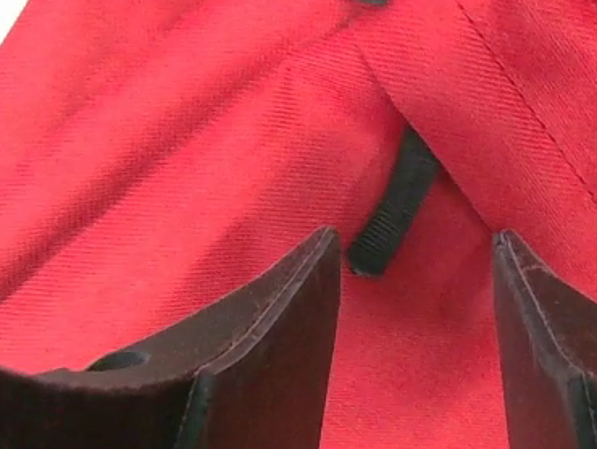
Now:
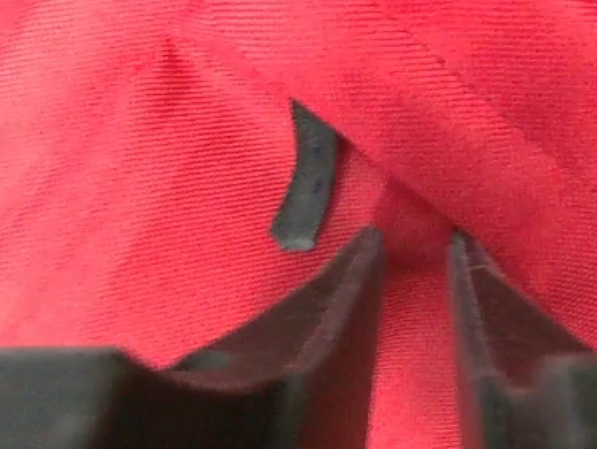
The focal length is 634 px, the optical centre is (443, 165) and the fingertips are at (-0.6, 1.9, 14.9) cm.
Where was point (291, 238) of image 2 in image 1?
[364, 264]
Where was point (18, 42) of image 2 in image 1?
[165, 50]
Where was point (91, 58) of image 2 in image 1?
[227, 73]
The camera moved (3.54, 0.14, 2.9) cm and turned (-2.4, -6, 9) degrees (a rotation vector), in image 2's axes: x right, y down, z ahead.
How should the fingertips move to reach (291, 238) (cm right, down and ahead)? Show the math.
Same point in image 1: (364, 264)
Lens distortion: small
With the camera's turn undone = (364, 264) rotated by (2.4, 6, -9) degrees = (445, 242)
Parallax in x = 445 - 291 = 154 px
Pixels from centre = 445 - 443 = 2 px
Depth = (focal length * move right - pixels from centre * move ahead) / parallax = (634 * 3.54 - 2 * 2.9) / 154 = (2244.36 - 5.8) / 154 = 2238.56 / 154 = 14.5 cm
Right of the camera = (x - centre x) * depth / focal length = (291 - 443) * 14.5 / 634 = -3.5 cm
Down from the camera = (y - centre y) * depth / focal length = (238 - 165) * 14.5 / 634 = 1.7 cm
Offset = (right, down, depth) - fingertips = (-3.5, 1.7, 14.5) - (-0.6, 1.9, 14.9) = (-2.9, -0.2, -0.4) cm
Is that point where the fingertips would close? maybe
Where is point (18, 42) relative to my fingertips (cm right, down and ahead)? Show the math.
Same point in image 1: (165, 50)
Lens distortion: small
With the camera's turn undone = (165, 50) rotated by (2.4, 6, -9) degrees = (223, 66)
Parallax in x = 223 - 18 = 205 px
Pixels from centre = 223 - 443 = -220 px
Depth = (focal length * move right - pixels from centre * move ahead) / parallax = (634 * 3.54 - (-220) * 2.9) / 205 = (2244.36 - (-638)) / 205 = 2882.36 / 205 = 14.1 cm
Right of the camera = (x - centre x) * depth / focal length = (18 - 443) * 14.1 / 634 = -9.5 cm
Down from the camera = (y - centre y) * depth / focal length = (42 - 165) * 14.1 / 634 = -2.7 cm
Offset = (right, down, depth) - fingertips = (-9.5, -2.7, 14.1) - (-0.6, 1.9, 14.9) = (-8.9, -4.6, -0.8) cm
Is that point where the fingertips would close? no
